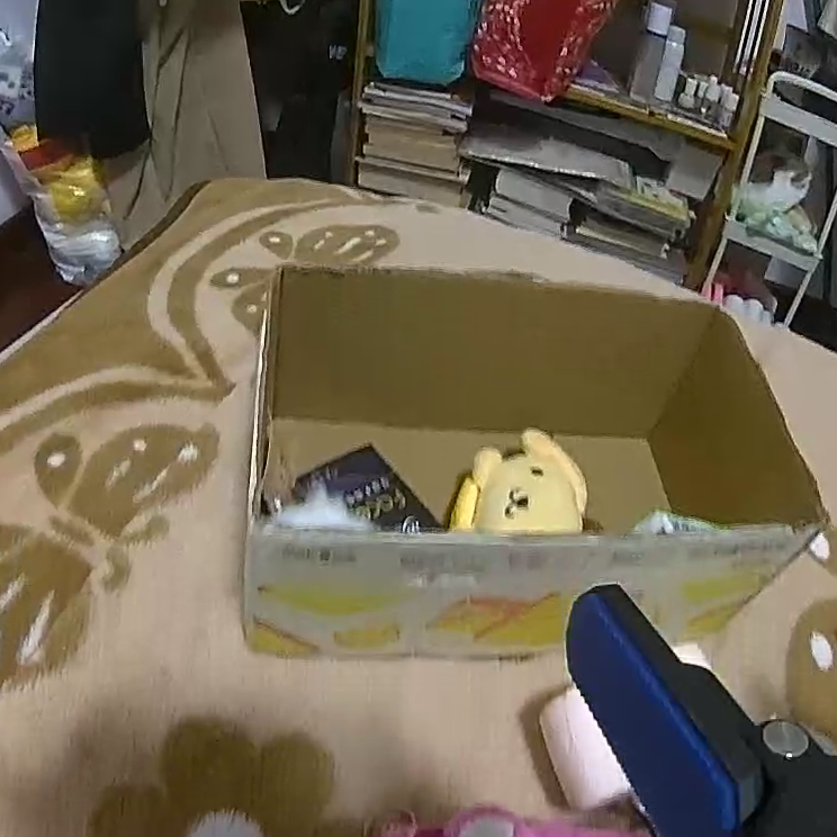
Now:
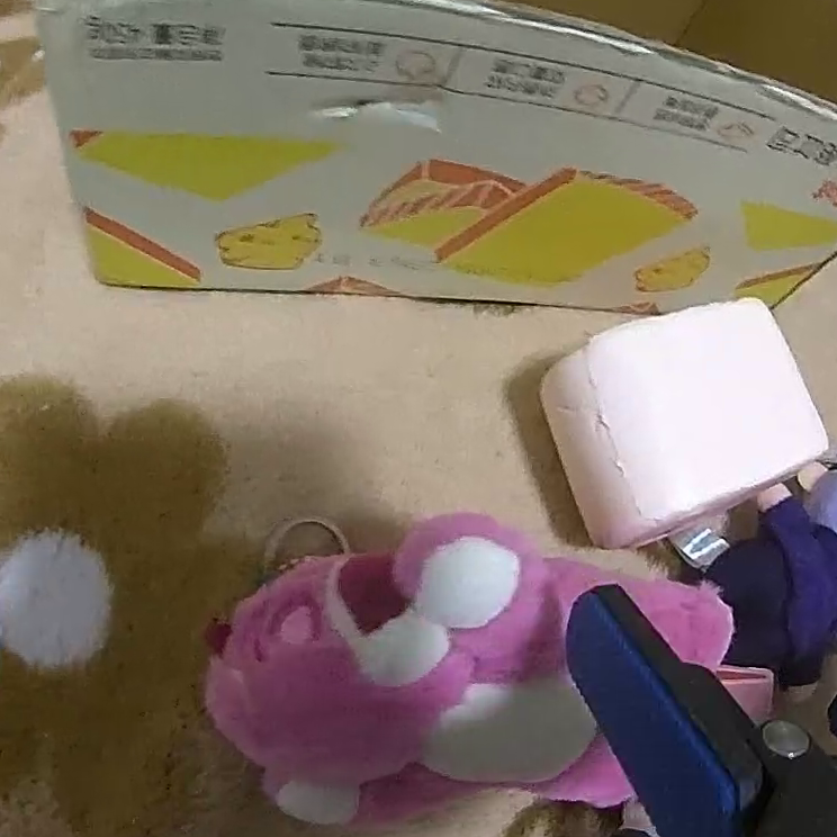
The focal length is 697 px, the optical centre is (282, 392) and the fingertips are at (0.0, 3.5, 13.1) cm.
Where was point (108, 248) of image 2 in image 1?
[262, 636]
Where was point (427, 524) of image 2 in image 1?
[465, 810]
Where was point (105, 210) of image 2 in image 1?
[265, 620]
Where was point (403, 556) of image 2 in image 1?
[449, 826]
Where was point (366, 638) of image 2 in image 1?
out of view
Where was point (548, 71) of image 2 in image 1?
[539, 556]
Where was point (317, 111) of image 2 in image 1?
[406, 582]
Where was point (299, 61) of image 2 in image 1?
[399, 565]
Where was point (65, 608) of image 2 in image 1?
out of view
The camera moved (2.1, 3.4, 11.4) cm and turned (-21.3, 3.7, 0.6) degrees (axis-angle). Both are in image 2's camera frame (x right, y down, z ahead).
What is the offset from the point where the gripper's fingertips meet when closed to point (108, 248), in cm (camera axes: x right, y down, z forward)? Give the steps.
In image 1: (262, 636)
Lens distortion: too large to triangulate
Depth ≈ 18.1 cm
Right of the camera ≈ -4.7 cm
Down from the camera ≈ -3.9 cm
Offset = (right, down, depth) - fingertips = (-4.7, -3.9, 18.1) - (0.0, 3.5, 13.1) = (-4.7, -7.4, 5.0) cm
Between the fingers? no
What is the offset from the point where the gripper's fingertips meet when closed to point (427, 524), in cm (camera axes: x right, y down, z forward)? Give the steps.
In image 1: (465, 810)
Lens distortion: too large to triangulate
Depth ≈ 12.4 cm
Right of the camera = (x - centre x) * depth / focal length = (427 - 282) * 12.4 / 697 = 2.6 cm
Down from the camera = (y - centre y) * depth / focal length = (524 - 392) * 12.4 / 697 = 2.3 cm
Offset = (right, down, depth) - fingertips = (2.6, 2.3, 12.4) - (0.0, 3.5, 13.1) = (2.6, -1.2, -0.7) cm
Between the fingers? maybe
